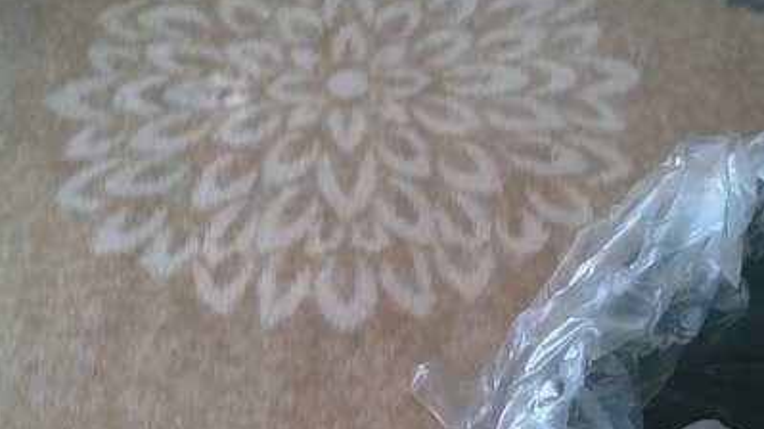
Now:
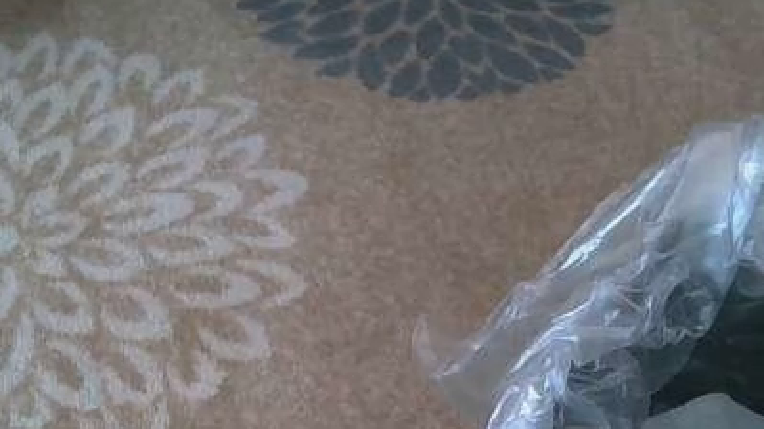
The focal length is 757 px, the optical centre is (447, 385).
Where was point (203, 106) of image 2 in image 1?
out of view
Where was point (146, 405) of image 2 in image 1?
[474, 248]
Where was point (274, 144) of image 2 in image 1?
[609, 34]
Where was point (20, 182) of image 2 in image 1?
[371, 37]
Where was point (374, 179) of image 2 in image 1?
[705, 80]
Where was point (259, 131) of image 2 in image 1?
[595, 20]
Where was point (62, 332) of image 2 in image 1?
[402, 172]
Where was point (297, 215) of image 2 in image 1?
[627, 103]
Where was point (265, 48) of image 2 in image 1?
out of view
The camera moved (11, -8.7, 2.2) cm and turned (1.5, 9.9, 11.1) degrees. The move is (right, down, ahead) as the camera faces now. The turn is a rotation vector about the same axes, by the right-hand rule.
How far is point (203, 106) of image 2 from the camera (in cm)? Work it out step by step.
Match in image 1: out of view, so can't triangulate
Depth ≈ 62.8 cm
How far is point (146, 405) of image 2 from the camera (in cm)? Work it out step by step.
Match in image 1: (474, 248)
Lens distortion: small
With the camera's turn undone = (474, 248) rotated by (-1.5, -9.9, -11.1) degrees = (318, 277)
Shift in x = 318 - 146 = 172 px
Pixels from centre = 318 - 447 = -129 px
Depth = (focal length * move right - pixels from centre * move ahead) / shift = (757 * 11 - (-129) * 2.2) / 172 = (8327 - (-283.8)) / 172 = 8610.8 / 172 = 50.1 cm
